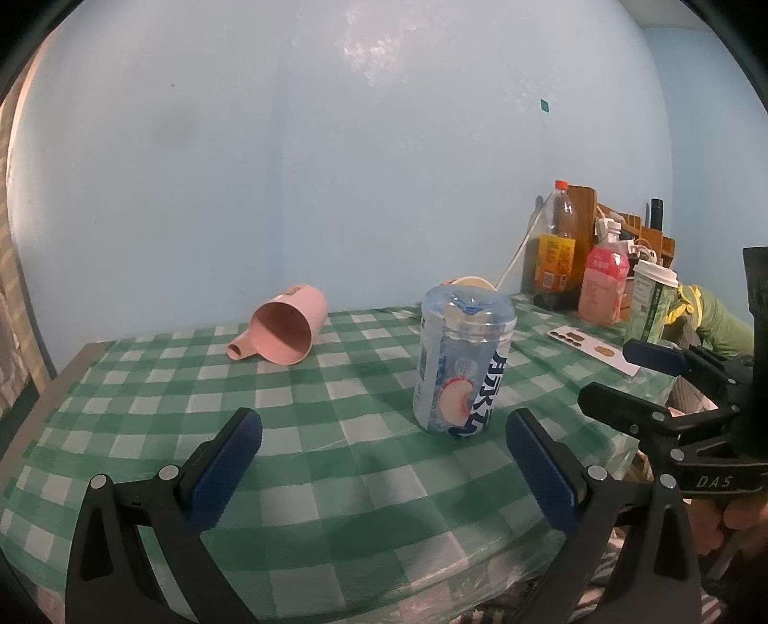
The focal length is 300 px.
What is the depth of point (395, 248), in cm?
48.2
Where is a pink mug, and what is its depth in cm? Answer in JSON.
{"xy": [283, 328], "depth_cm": 35.8}
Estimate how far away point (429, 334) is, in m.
0.200
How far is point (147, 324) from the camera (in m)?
0.366
